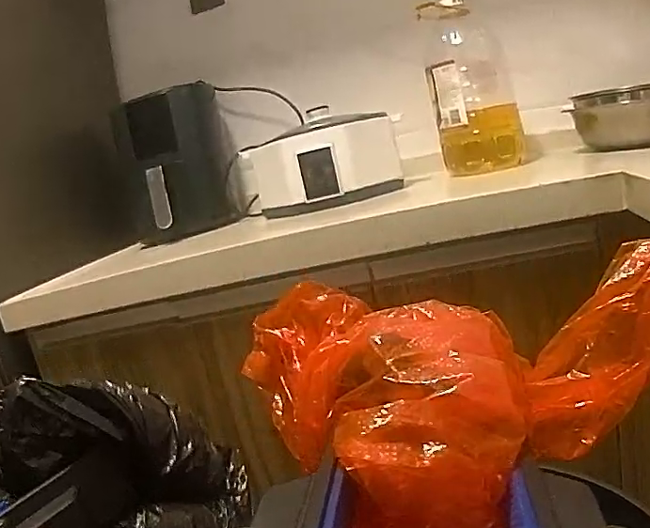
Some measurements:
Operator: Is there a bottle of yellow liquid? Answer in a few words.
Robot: Yes, there is one.
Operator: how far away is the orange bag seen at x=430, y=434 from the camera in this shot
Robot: 9.6 cm
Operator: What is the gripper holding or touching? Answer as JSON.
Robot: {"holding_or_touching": "orange-red plastic bag"}
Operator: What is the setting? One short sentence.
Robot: It is a kitchen with a pale countertop above wooden cabinets.
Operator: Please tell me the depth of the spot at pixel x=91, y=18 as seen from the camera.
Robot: 124.0 cm
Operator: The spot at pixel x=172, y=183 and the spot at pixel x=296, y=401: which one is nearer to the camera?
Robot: The spot at pixel x=296, y=401
